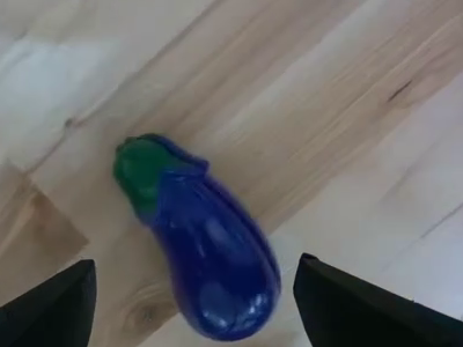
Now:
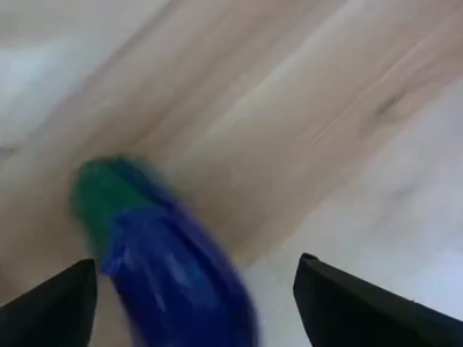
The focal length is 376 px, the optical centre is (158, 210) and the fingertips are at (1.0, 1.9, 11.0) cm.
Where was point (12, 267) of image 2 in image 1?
[78, 219]
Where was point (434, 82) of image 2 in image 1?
[444, 72]
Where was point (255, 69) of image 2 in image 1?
[281, 61]
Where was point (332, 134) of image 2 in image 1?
[348, 117]
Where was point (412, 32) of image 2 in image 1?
[424, 28]
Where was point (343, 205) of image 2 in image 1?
[355, 179]
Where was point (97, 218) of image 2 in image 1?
[138, 185]
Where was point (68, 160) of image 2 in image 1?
[125, 132]
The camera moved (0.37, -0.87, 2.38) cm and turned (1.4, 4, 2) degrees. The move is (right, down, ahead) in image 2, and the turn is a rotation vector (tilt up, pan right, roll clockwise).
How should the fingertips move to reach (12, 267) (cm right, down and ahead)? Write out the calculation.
Match in image 1: (78, 219)
Lens distortion: small
Corrected for the turn = (78, 219) rotated by (-1.4, -4, -2) degrees = (51, 232)
Shift in x = 51 - 12 = 39 px
Pixels from centre = 51 - 158 = -107 px
Depth = (focal length × move right - pixels from centre × move ahead) / shift = (376 × 0.37 - (-107) × 2.38) / 39 = (139.12 - (-254.66)) / 39 = 393.78 / 39 = 10.1 cm
Right of the camera = (x - centre x) × depth / focal length = (12 - 158) × 10.1 / 376 = -3.9 cm
Down from the camera = (y - centre y) × depth / focal length = (267 - 210) × 10.1 / 376 = 1.5 cm
From the fingertips = (right, down, depth) - fingertips = (-3.9, 1.5, 10.1) - (1.0, 1.9, 11.0) = (-4.9, -0.4, -0.9) cm
Between the fingers? maybe
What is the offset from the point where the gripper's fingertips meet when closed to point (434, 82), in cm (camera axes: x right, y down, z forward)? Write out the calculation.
Match in image 1: (444, 72)
Lens distortion: small
Corrected for the turn = (444, 72) rotated by (-1.4, -4, -2) degrees = (398, 80)
Shift in x = 398 - 434 = -36 px
Pixels from centre = 398 - 158 = 240 px
Depth = (focal length × move right - pixels from centre × move ahead) / shift = (376 × 0.37 - 240 × 2.38) / (-36) = (139.12 - 571.2) / (-36) = -432.08 / (-36) = 12.0 cm
Right of the camera = (x - centre x) × depth / focal length = (434 - 158) × 12.0 / 376 = 8.8 cm
Down from the camera = (y - centre y) × depth / focal length = (82 - 210) × 12.0 / 376 = -4.1 cm
From the fingertips = (right, down, depth) - fingertips = (8.8, -4.1, 12.0) - (1.0, 1.9, 11.0) = (7.8, -6.0, 1.0) cm
Between the fingers? no
